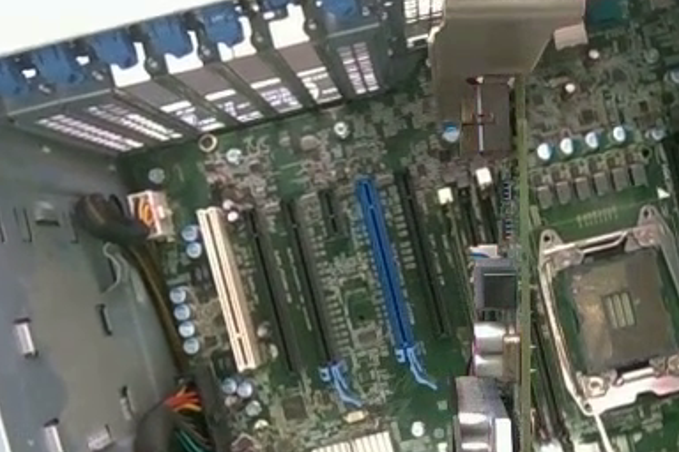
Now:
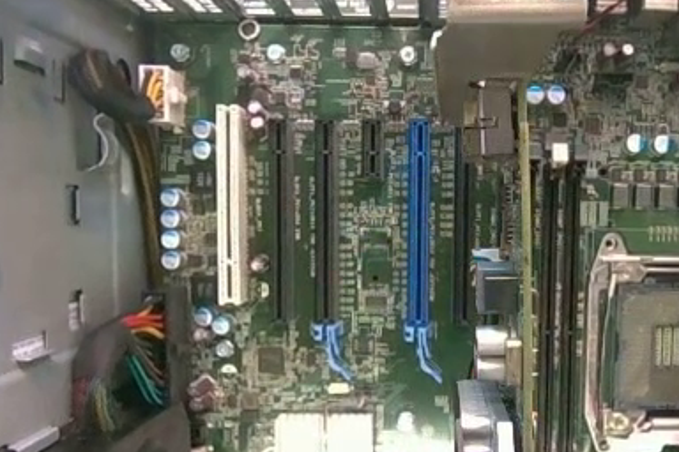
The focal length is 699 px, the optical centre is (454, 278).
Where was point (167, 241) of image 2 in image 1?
[184, 331]
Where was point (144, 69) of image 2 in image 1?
[132, 198]
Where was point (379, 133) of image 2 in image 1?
[333, 198]
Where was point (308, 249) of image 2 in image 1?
[300, 308]
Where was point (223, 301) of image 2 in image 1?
[242, 368]
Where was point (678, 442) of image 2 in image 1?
[648, 388]
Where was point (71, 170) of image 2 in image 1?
[96, 293]
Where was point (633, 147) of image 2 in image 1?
[544, 155]
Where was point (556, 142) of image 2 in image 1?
[478, 168]
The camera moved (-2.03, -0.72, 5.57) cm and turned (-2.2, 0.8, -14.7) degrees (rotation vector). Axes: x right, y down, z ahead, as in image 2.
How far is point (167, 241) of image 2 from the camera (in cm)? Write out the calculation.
In image 1: (184, 331)
Lens distortion: small
Corrected for the turn = (184, 331) rotated by (2.2, -0.8, 14.7) degrees = (172, 233)
Parallax in y = 233 − 241 = -8 px, too small to triangulate
Depth by eye ≈ 30.3 cm
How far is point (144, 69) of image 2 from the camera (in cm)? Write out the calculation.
In image 1: (132, 198)
Lens distortion: small
Corrected for the turn = (132, 198) rotated by (2.2, -0.8, 14.7) degrees = (153, 89)
Parallax in y = 89 − 69 = 20 px
Pixels from centre = 89 − 278 = -189 px
Depth = (focal length × move down − pixels from centre × move ahead) / parallax = (699 × (-0.72) − (-189) × 5.57) / 20 = (-503.28 − (-1052.73)) / 20 = 549.45 / 20 = 27.5 cm
